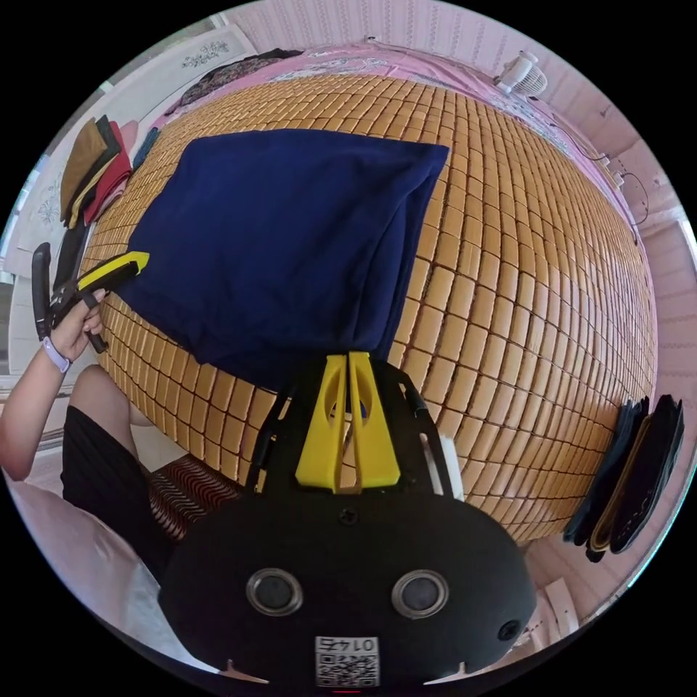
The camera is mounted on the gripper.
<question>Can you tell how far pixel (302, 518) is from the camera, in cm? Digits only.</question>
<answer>4.3</answer>
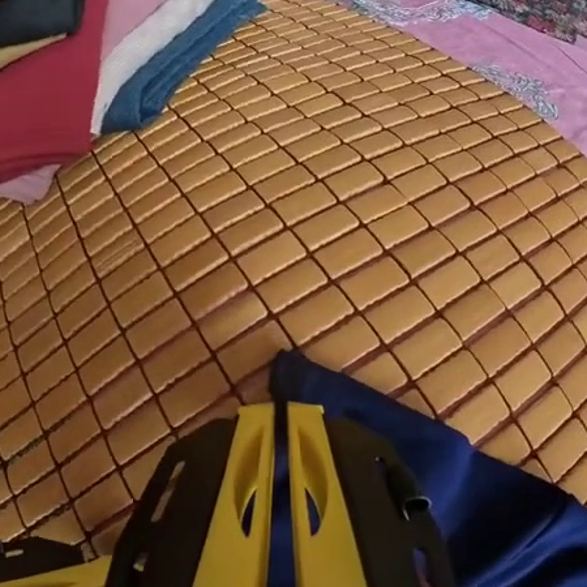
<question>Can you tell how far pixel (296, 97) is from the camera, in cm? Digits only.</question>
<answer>32.1</answer>
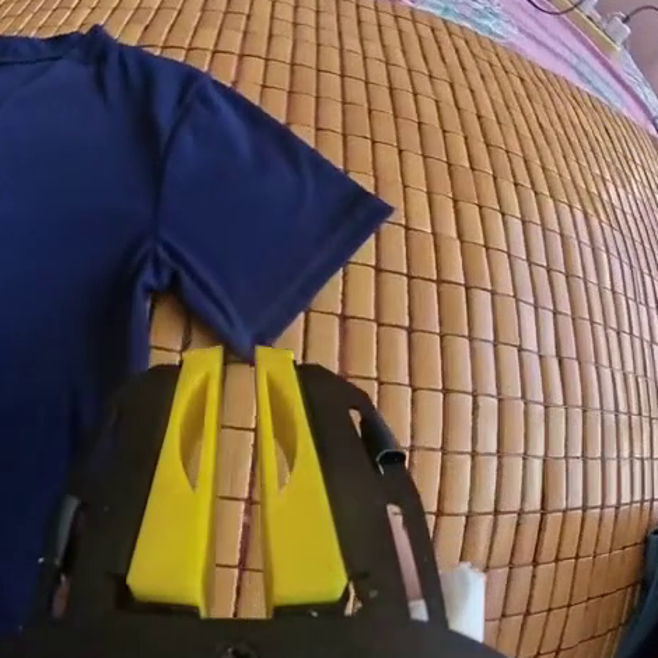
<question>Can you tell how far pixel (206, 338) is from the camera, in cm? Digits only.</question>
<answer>25.1</answer>
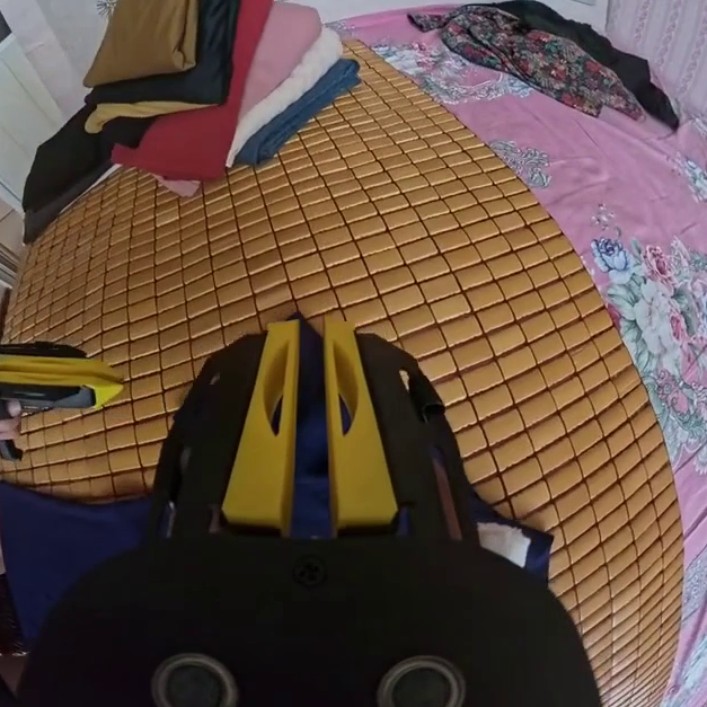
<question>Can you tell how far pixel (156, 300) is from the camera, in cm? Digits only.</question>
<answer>32.6</answer>
